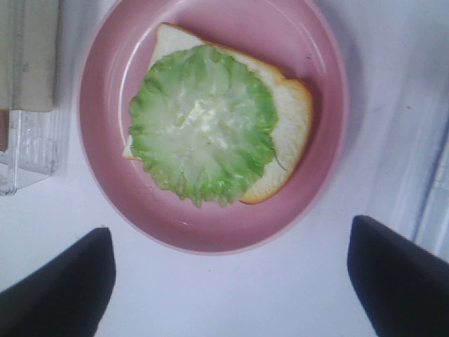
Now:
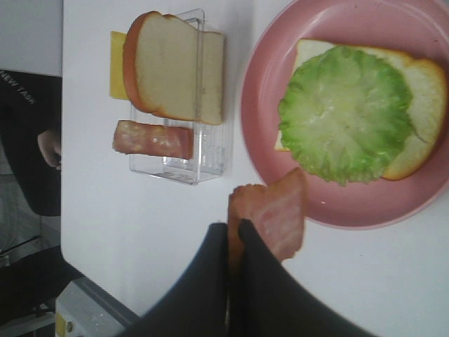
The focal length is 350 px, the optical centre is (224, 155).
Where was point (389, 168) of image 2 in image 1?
[247, 192]
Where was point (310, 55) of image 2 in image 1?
[173, 47]
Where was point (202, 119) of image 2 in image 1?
[22, 107]
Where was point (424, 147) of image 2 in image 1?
[283, 173]
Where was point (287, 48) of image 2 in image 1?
[144, 31]
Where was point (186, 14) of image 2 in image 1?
out of view
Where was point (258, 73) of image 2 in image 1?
[105, 55]
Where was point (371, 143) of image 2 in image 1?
[232, 165]
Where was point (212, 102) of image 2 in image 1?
[39, 81]
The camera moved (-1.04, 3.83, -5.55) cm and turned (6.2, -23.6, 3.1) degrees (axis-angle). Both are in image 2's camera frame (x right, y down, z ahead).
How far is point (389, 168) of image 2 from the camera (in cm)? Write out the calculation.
Match in image 1: (247, 192)
Lens distortion: small
Without the rotation = (247, 192) rotated by (-6.2, 23.6, -3.1) degrees = (411, 233)
Disparity in y = 233 - 168 = 65 px
Pixels from centre = 233 - 155 = 78 px
Depth = (focal length * move down - pixels from centre * move ahead) / disparity = (350 * 3.83 - 78 * (-5.55)) / 65 = (1340.5 - (-432.9)) / 65 = 1773.4 / 65 = 27.3 cm
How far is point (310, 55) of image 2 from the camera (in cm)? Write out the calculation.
Match in image 1: (173, 47)
Lens distortion: small
Without the rotation = (173, 47) rotated by (-6.2, 23.6, -3.1) degrees = (314, 85)
Disparity in y = 85 - 55 = 30 px
Pixels from centre = 85 - 155 = -70 px
Depth = (focal length * move down - pixels from centre * move ahead) / disparity = (350 * 3.83 - (-70) * (-5.55)) / 30 = (1340.5 - 388.5) / 30 = 952 / 30 = 31.7 cm
